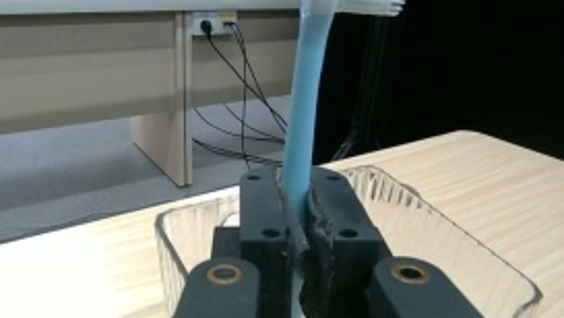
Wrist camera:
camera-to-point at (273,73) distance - 5.7 ft
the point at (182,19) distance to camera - 4.8 ft
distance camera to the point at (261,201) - 0.3 ft
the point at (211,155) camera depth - 6.6 ft
